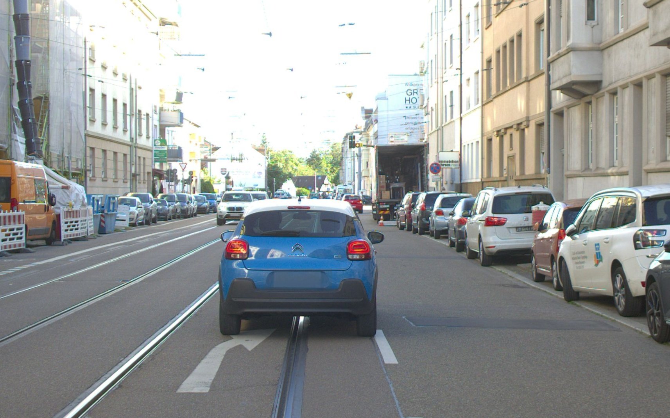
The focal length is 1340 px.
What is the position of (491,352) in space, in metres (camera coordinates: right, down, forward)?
(1.57, 1.43, 13.43)

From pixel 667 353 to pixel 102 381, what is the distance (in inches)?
243

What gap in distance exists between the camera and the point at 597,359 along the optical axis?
13202 millimetres

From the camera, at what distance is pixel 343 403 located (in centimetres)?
992

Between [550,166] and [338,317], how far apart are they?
33910 mm

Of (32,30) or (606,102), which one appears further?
(32,30)

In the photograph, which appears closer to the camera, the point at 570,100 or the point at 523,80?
the point at 570,100

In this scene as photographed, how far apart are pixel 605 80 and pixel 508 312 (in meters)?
18.5

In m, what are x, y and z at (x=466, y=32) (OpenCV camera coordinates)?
(7.33, -9.77, 74.63)

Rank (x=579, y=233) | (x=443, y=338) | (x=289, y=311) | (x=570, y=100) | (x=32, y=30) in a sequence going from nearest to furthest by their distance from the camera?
(x=289, y=311), (x=443, y=338), (x=579, y=233), (x=570, y=100), (x=32, y=30)

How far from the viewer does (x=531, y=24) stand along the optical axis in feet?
163

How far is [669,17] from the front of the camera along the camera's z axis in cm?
2661

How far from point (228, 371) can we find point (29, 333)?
13.3ft

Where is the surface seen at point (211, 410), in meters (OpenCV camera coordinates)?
(-0.89, 1.44, 9.61)

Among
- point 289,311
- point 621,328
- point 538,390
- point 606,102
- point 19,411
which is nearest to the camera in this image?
point 19,411

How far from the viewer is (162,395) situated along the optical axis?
1031 cm

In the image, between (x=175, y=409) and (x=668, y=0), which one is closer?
(x=175, y=409)

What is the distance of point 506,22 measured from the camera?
185 feet

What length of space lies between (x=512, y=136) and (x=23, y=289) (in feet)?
120

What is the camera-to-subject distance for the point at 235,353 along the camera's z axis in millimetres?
12974

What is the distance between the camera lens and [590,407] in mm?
10024

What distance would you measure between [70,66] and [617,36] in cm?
2651

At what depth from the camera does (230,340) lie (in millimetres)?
13914
